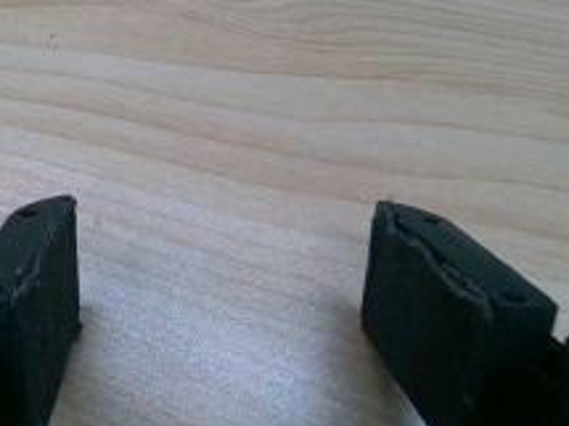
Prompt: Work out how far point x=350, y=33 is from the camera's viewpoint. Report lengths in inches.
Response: 6.7 inches

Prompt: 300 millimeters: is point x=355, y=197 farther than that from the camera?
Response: no

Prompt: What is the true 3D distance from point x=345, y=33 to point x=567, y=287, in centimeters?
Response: 8.7 centimeters

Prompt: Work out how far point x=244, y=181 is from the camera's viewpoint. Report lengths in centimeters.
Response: 13.2 centimeters

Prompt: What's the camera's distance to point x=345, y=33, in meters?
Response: 0.169 meters

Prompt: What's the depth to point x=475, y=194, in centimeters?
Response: 14.0 centimeters

